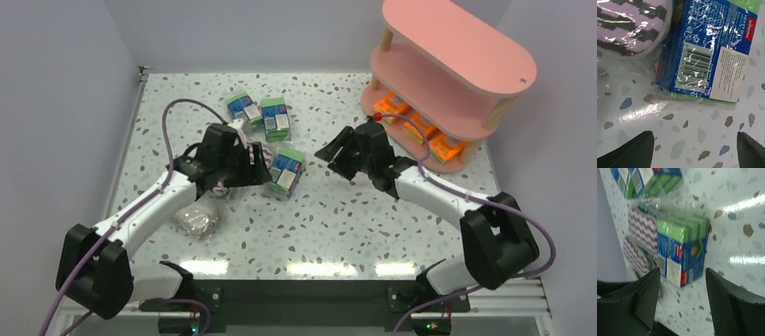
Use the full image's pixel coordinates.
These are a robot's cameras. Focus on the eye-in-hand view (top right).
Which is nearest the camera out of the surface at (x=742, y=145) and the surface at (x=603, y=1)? The surface at (x=742, y=145).
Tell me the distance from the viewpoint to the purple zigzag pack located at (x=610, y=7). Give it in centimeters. 16.8cm.
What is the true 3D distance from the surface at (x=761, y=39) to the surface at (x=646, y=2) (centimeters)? 17.7cm.
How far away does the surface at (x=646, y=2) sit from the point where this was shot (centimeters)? 17.6cm.
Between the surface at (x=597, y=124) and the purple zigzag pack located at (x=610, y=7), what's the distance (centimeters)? 12.2cm.
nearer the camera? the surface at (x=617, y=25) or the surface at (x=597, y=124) The surface at (x=617, y=25).
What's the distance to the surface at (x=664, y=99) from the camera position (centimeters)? 25.0cm.
